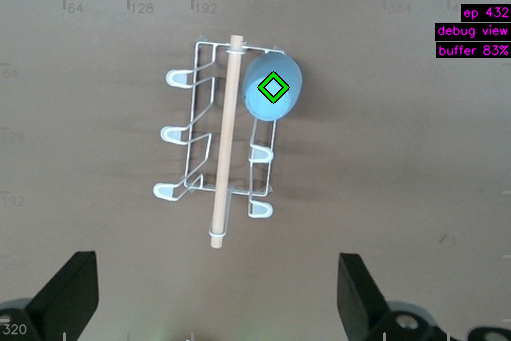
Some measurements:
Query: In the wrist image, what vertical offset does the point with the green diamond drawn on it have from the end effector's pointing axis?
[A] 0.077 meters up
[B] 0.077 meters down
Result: [A]
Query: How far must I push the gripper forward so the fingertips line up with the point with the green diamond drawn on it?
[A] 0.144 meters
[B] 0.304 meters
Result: [B]
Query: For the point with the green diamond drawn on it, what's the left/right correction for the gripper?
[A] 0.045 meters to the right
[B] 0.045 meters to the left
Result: [A]
